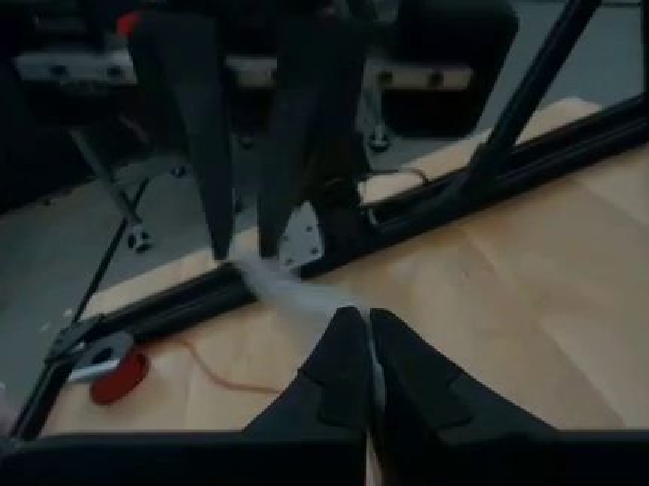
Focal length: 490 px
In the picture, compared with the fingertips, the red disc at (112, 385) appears lower.
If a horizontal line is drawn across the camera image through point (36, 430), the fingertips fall above it.
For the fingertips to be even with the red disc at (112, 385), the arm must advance 30.2 cm.
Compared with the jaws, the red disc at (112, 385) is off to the left.
